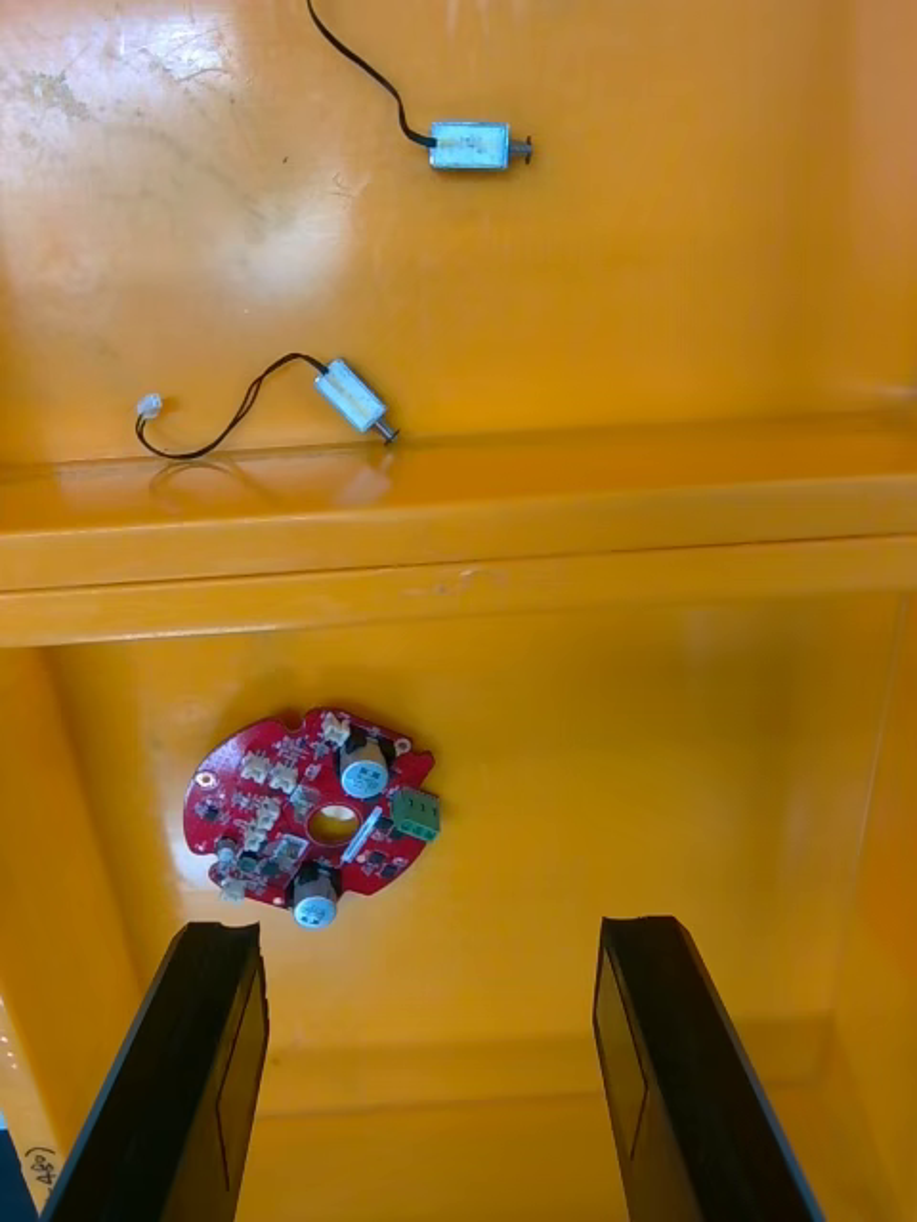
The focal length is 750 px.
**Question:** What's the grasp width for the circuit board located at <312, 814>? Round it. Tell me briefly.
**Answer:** The circuit board located at <312, 814>: about 0.10 metres.

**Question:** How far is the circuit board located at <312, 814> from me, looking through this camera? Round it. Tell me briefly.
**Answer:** Looks like 0.27 metres.

